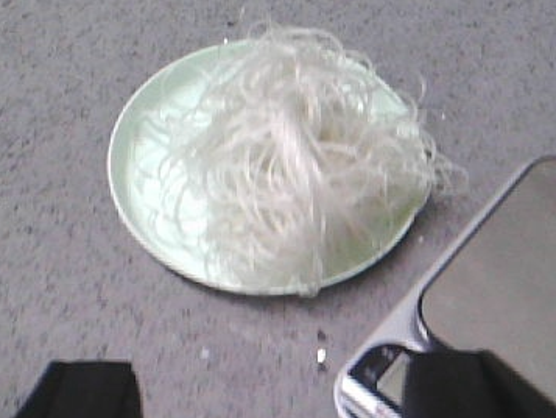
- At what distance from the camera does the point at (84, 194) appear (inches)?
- 17.7 inches
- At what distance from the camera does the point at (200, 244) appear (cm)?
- 42.0 centimetres
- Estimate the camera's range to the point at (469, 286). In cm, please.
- 38.5 centimetres
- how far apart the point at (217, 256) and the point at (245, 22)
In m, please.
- 0.200 metres
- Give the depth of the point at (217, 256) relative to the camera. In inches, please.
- 16.1 inches
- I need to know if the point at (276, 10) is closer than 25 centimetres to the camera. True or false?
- false
